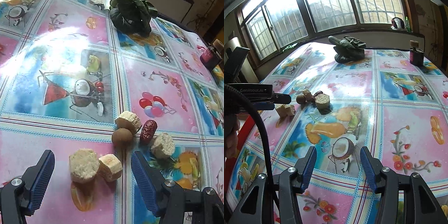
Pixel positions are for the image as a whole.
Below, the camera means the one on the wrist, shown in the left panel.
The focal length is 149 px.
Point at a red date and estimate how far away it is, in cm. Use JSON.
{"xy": [147, 129], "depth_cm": 16.1}
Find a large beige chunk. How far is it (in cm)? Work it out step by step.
Location: (82, 165)
Edge pixels: (69, 167), (99, 163)
Span in pixels = √((99 - 69)² + (167 - 163)²) = 30 px
Physical span ≈ 2.5 cm
Depth = focal length × physical span / span in pixels = 149 × 2.5 / 30 = 12.4 cm
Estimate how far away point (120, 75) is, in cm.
20.7
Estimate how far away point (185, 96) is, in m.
0.23
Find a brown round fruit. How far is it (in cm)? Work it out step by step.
Location: (122, 137)
Edge pixels: (111, 139), (132, 133)
Span in pixels = √((132 - 111)² + (139 - 133)²) = 22 px
Physical span ≈ 2.1 cm
Depth = focal length × physical span / span in pixels = 149 × 2.1 / 22 = 14.2 cm
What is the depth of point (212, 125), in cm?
21.9
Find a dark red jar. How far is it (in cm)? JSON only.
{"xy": [210, 53], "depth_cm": 29.4}
